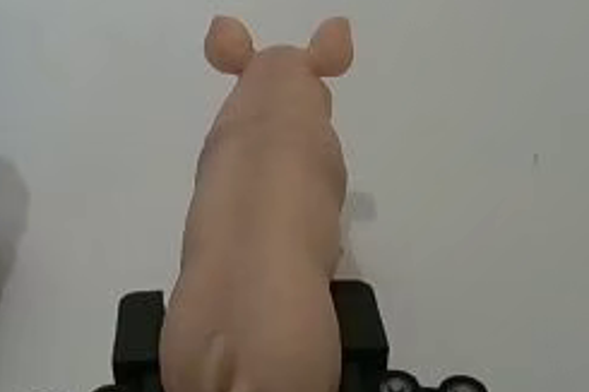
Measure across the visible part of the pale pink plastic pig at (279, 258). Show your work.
Actual size ≈ 2.7 cm
Opposite edges: (180, 255), (339, 261)
Size in the image = sqrt((339 - 180)^2 + (261 - 255)^2) = 159 px
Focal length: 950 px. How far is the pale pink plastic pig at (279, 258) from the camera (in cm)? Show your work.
Depth = focal length * actual size / size in the image = 950 * 2.7 / 159 = 16.1 cm
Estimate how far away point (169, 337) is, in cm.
15.3
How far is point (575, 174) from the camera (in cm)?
24.0
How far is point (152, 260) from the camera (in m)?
0.23
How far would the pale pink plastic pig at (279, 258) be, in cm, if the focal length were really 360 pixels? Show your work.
Depth = focal length * actual size / size in the image = 360 * 2.7 / 159 = 6.1 cm
